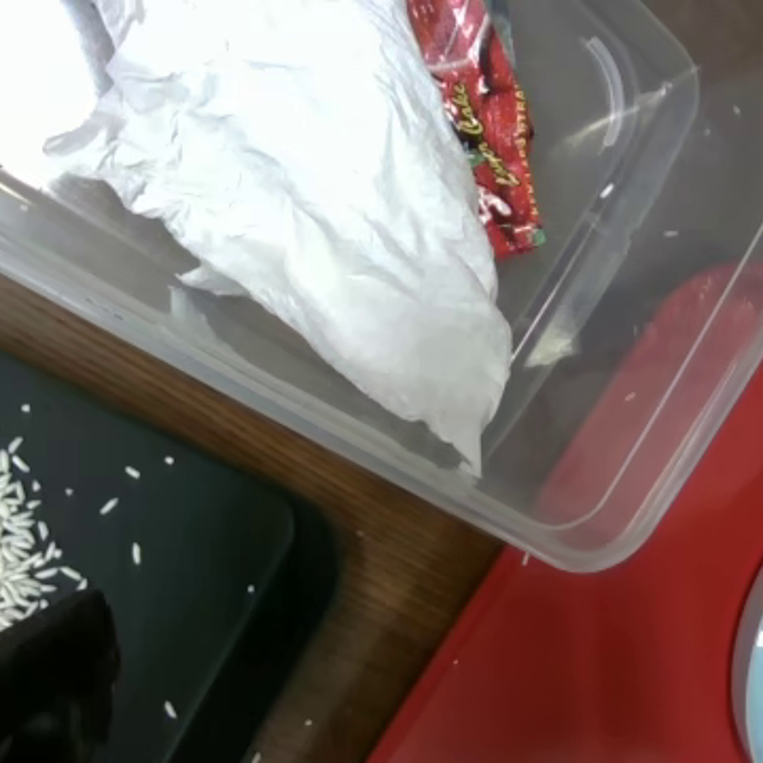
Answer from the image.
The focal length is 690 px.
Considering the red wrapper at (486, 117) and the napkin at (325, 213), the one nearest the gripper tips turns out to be the napkin.
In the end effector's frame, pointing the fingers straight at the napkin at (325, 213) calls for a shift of 1.4 inches left and 1.2 inches up.
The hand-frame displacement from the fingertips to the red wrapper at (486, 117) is 0.4 inches right, 2.0 inches up and 6.8 inches forward.
